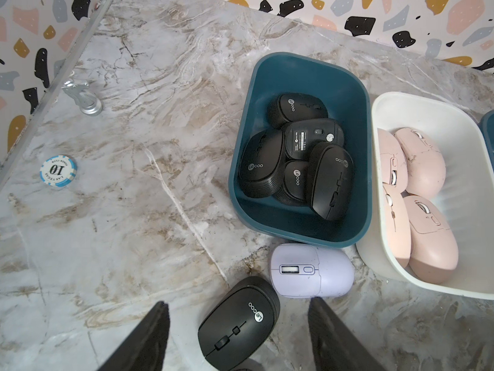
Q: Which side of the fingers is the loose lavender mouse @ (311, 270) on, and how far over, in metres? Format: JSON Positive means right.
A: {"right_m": 0.086}
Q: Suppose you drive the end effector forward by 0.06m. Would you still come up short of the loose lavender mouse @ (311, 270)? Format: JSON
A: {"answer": true}
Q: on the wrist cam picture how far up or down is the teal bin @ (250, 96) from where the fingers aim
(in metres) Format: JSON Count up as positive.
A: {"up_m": 0.071}
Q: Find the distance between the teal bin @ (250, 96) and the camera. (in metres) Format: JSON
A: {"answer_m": 0.264}
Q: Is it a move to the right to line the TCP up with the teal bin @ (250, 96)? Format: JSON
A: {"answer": true}
